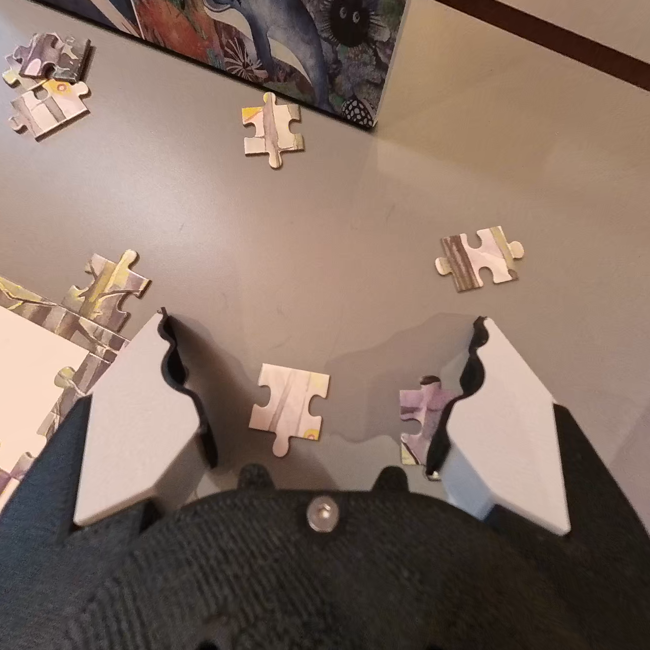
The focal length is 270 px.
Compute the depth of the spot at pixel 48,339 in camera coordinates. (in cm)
13.7 cm

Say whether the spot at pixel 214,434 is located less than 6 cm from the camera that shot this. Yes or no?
no

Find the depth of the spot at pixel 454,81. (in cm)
16.9 cm

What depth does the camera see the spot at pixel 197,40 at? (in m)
0.157 m

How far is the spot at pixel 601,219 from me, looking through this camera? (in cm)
15.3 cm

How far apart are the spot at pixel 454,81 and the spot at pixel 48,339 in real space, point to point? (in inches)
10.7 in

